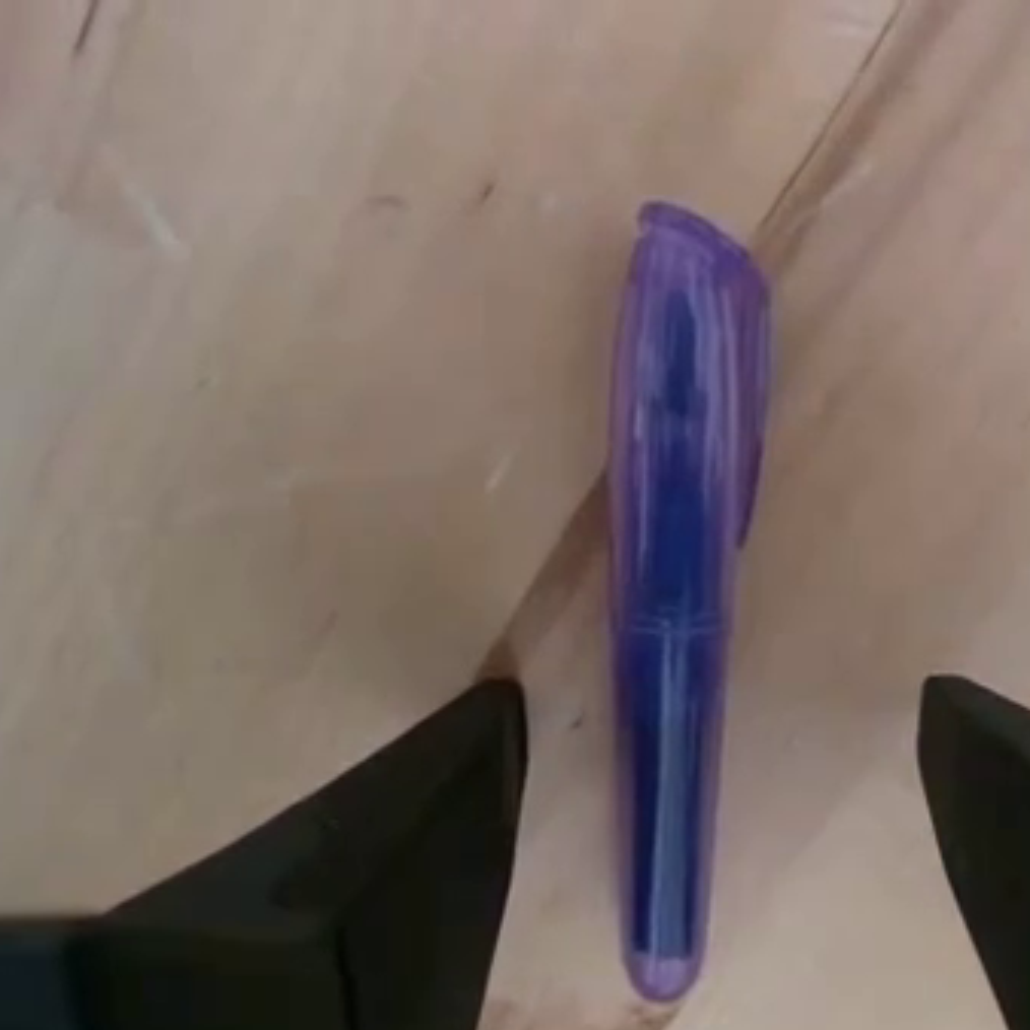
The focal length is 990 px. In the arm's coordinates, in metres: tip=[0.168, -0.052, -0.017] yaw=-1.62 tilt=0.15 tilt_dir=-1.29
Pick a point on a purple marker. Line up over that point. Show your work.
Purple marker: at (684, 580)
Where the gripper would land: (730, 729)
Offset right in the picture ≈ -0.007 m
Offset up in the picture ≈ 0.022 m
Picture right, in the arm's axes = (cos(yaw), sin(yaw)) = (cos(-1.62), sin(-1.62)) = (-0.049, -0.999)
Picture up, in the arm's axes = (-sin(yaw), cos(yaw)) = (0.999, -0.049)
Move = offset right · picture right + offset up · picture up = -0.007 · (-0.049, -0.999) + 0.022 · (0.999, -0.049) = (0.022, 0.006) m
Goal = tip + move = (0.168, -0.052) + (0.022, 0.006) = (0.190, -0.046) m
Length of the move = √(0.022² + 0.006²) = 0.023 m
Lined up before moving (within 0.02 m)? 0.023 ≥ 0.02, so no
